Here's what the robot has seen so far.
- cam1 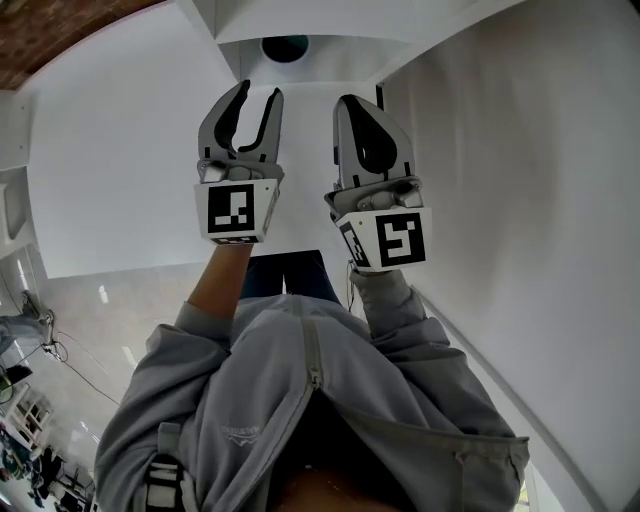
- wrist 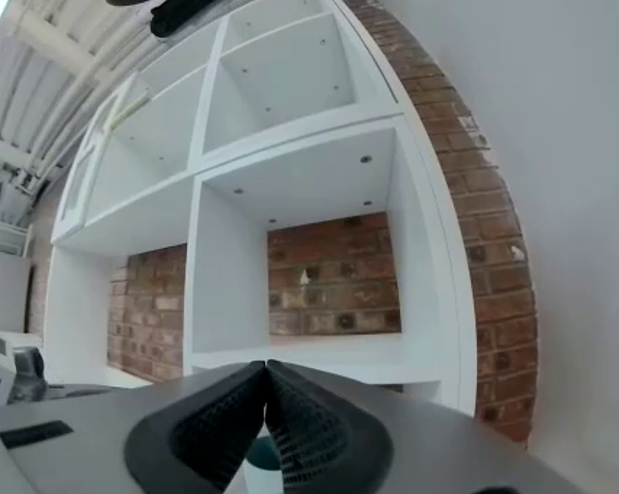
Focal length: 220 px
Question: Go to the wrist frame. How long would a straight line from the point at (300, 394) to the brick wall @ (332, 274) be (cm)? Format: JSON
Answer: {"answer_cm": 48.3}

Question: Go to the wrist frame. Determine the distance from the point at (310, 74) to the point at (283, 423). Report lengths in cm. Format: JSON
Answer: {"answer_cm": 63.4}

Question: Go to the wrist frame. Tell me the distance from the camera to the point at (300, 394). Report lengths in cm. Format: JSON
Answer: {"answer_cm": 7.6}

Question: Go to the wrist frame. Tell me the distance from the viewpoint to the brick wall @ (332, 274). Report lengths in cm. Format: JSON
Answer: {"answer_cm": 55.5}

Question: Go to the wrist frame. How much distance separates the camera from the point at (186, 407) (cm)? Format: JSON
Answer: {"answer_cm": 5.5}

